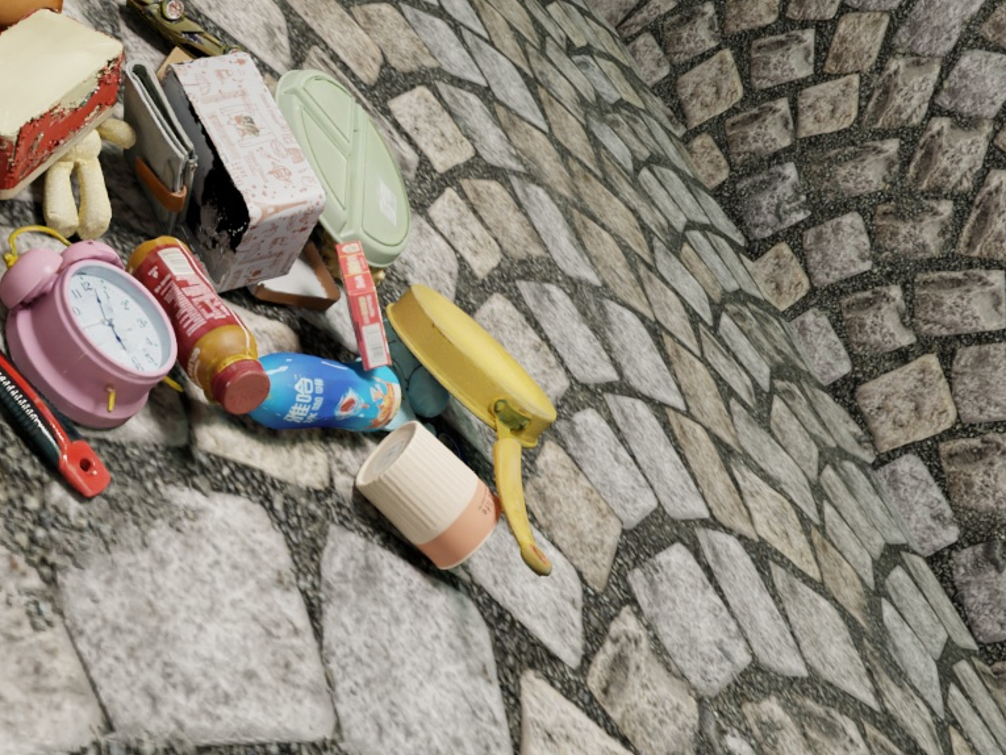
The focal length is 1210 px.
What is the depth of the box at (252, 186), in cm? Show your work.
Endpoints: (220, 54), (261, 285)
Actual size ≈ 21.7 cm
Size in pixels = sqrt((261 - 220)^2 + (285 - 54)^2) = 235 px
Depth = focal length * actual size / size in pixels = 1210 * 21.7 / 235 = 111.7 cm
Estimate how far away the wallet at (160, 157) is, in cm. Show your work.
Endpoints: (132, 63), (170, 232)
Actual size ≈ 14.7 cm
Size in pixels = sqrt((170 - 132)^2 + (232 - 63)^2) = 173 px
Depth = focal length * actual size / size in pixels = 1210 * 14.7 / 173 = 102.8 cm
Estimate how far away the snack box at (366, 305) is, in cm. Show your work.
Endpoints: (348, 241), (379, 367)
Actual size ≈ 11.8 cm
Size in pixels = sqrt((379 - 348)^2 + (367 - 241)^2) = 130 px
Depth = focal length * actual size / size in pixels = 1210 * 11.8 / 130 = 109.8 cm
